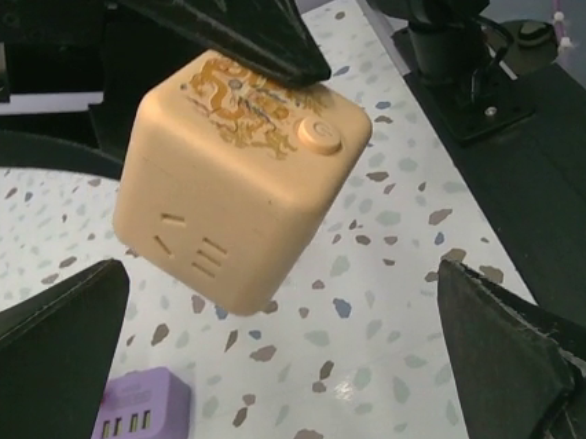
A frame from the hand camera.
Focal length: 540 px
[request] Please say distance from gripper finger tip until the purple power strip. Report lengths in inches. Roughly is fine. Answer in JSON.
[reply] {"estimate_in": 11}
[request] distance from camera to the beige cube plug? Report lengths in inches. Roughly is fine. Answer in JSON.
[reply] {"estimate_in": 5}
